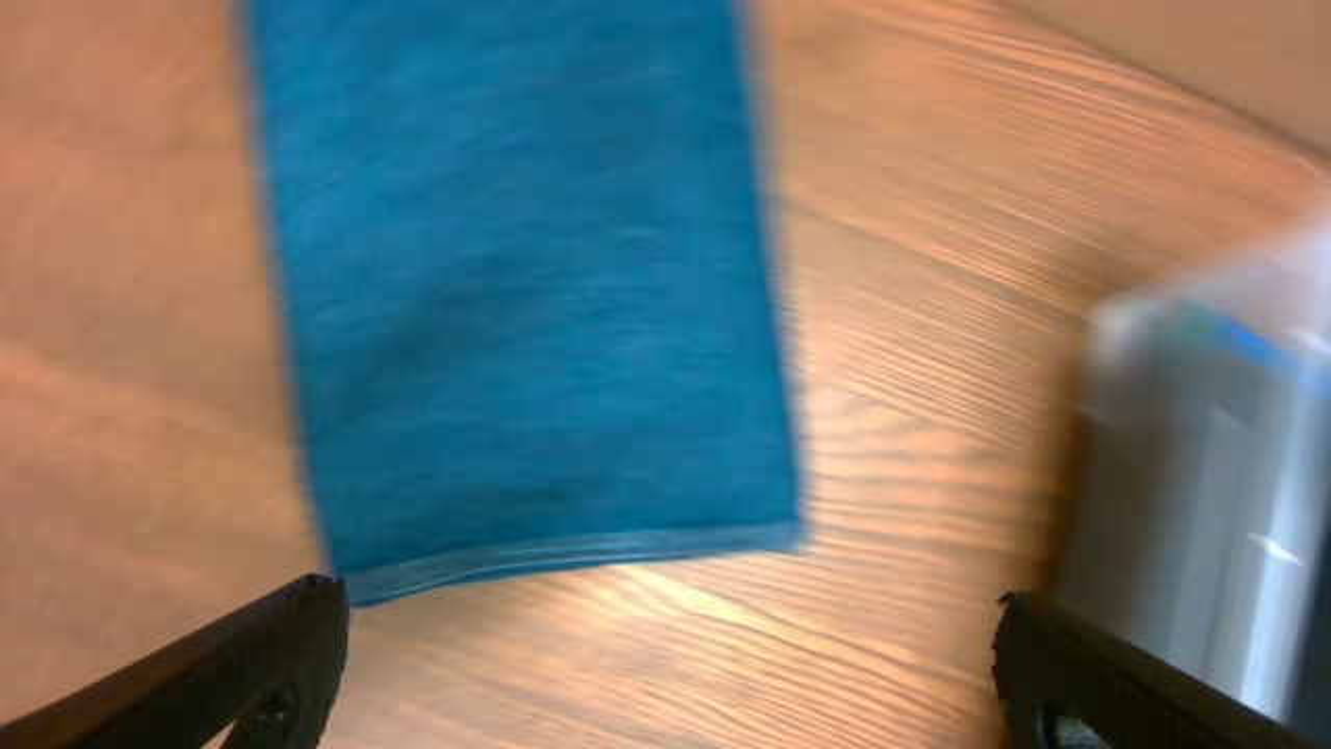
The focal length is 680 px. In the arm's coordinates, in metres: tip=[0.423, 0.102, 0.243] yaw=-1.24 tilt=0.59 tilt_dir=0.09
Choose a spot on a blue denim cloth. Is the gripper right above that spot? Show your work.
Blue denim cloth: pixel (510, 159)
Spot straight below the gripper: (591, 508)
Error right in the image ≈ -0.038 m
Error up in the image ≈ 0.151 m
Image right, in the arm's axes = (cos(yaw), sin(yaw)) = (cos(-1.24), sin(-1.24)) = (0.325, -0.946)
Image up, in the arm's axes = (-sin(yaw), cos(yaw)) = (0.946, 0.325)
Move = error right × image right + error up × image up = -0.038 × (0.325, -0.946) + 0.151 × (0.946, 0.325) = (0.130, 0.085) m
New position = tip + move = (0.423, 0.102) + (0.130, 0.085) = (0.553, 0.187) m
Distance to move = √(0.130² + 0.085²) = 0.155 m
Lined up (within 0.02 m)? 0.155 ≥ 0.02, so no
